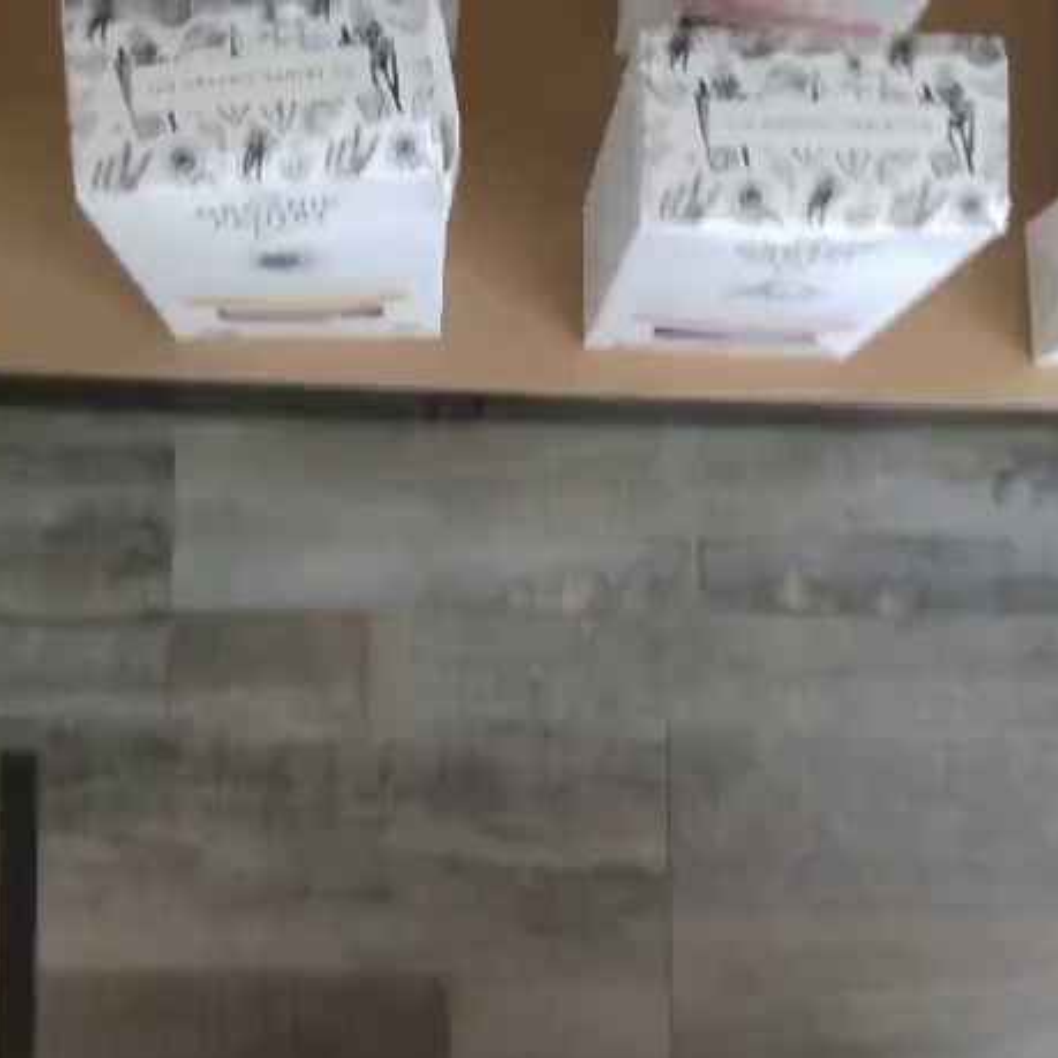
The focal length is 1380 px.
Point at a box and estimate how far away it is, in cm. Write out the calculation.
Location: (263, 148)
Endpoints: (73, 171), (456, 167)
Span in pixels = √((456 - 73)² + (171 - 167)²) = 383 px
Physical span ≈ 12.2 cm
Depth = focal length · physical span / span in pixels = 1380 · 12.2 / 383 = 44.0 cm
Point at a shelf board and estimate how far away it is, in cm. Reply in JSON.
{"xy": [28, 298], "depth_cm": 62.6}
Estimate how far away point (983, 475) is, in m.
0.705
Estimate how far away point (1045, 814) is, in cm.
68.9
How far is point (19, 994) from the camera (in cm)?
66.9
